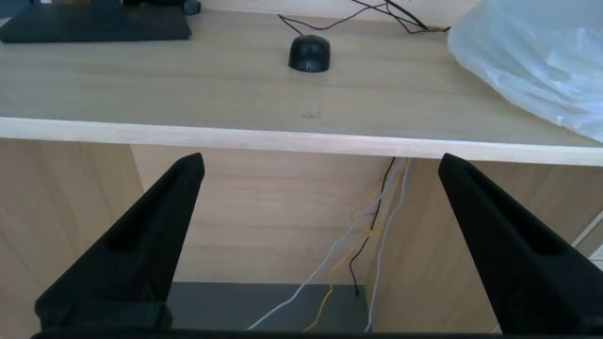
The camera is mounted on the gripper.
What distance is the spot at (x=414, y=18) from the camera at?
57.6 centimeters

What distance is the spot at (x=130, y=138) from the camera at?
24.6 centimeters

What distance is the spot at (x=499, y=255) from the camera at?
9.1 centimeters

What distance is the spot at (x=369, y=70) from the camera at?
37.6 centimeters

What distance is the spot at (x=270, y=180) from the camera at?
82.2 centimeters

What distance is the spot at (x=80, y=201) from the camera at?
57.3 centimeters

